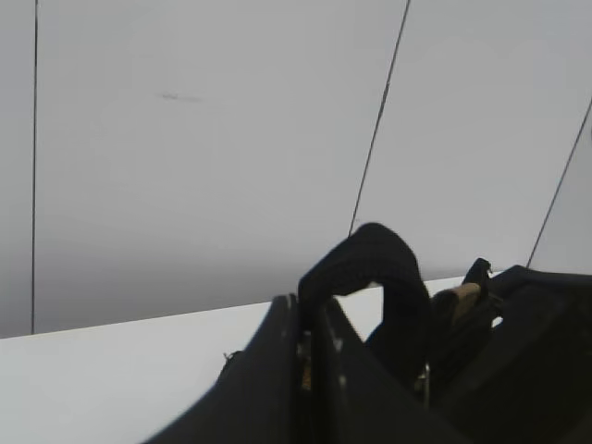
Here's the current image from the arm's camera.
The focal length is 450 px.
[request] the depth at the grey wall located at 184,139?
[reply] 0.492 m
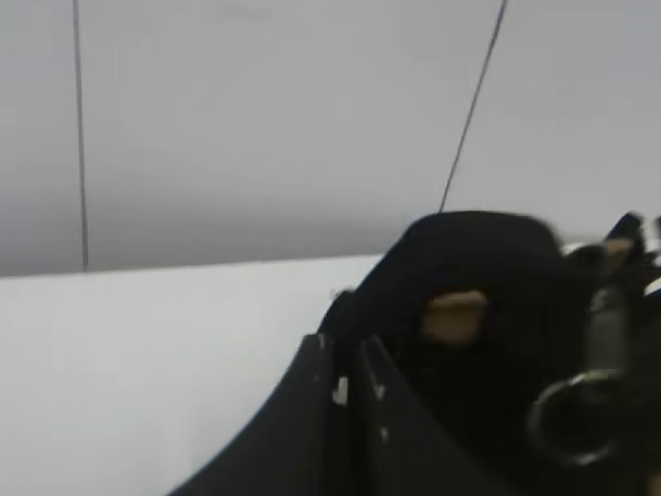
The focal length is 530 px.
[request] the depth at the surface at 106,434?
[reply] 0.316 m
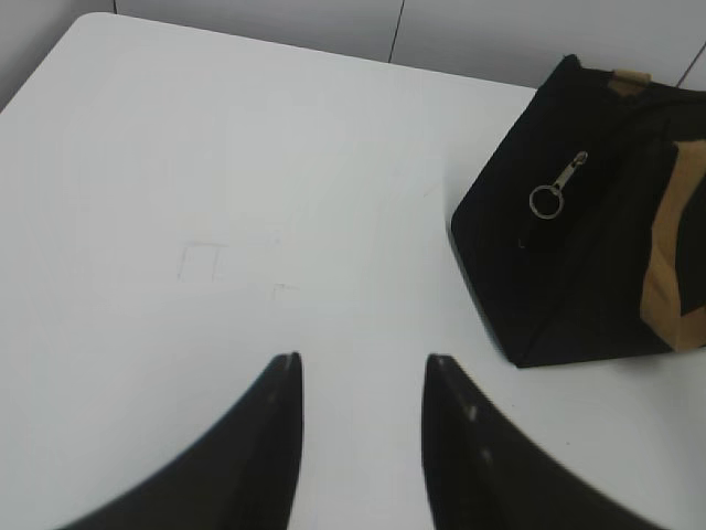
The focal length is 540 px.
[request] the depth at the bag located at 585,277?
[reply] 0.373 m
